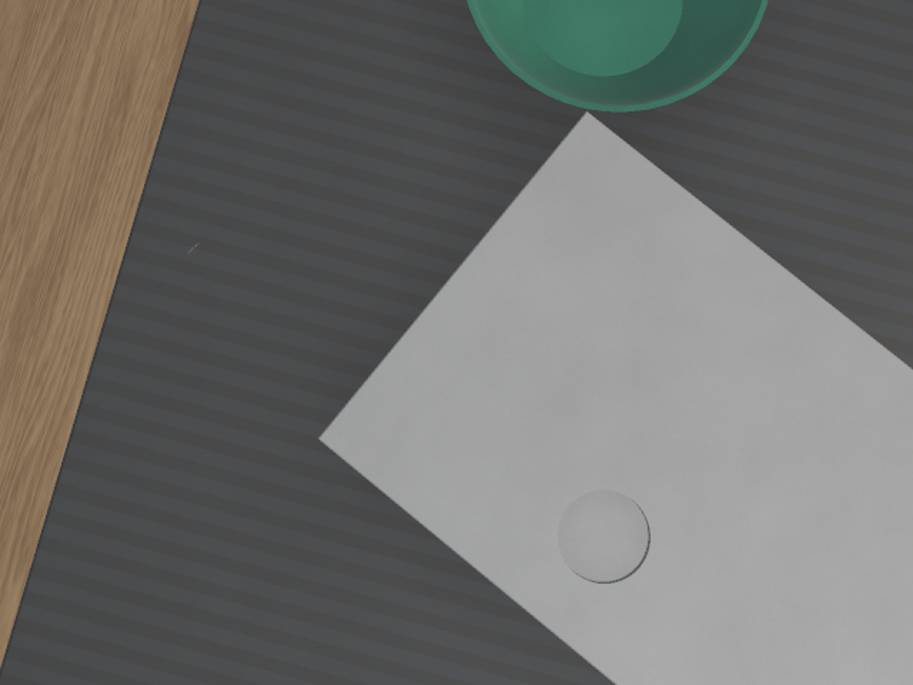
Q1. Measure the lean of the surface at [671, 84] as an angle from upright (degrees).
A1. About 36°.

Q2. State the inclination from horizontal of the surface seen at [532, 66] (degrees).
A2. About 51°.

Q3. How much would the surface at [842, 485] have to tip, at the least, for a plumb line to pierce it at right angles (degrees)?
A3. About 0°.

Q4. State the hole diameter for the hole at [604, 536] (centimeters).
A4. About 3cm.

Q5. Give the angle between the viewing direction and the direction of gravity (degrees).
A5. About 4°.

